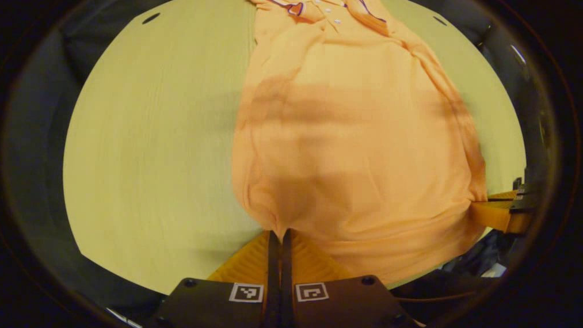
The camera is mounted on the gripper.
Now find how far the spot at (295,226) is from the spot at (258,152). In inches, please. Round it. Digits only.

3

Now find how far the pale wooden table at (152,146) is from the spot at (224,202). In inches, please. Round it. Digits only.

4

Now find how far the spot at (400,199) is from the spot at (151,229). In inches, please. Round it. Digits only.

10

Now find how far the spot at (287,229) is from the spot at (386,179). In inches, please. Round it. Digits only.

4

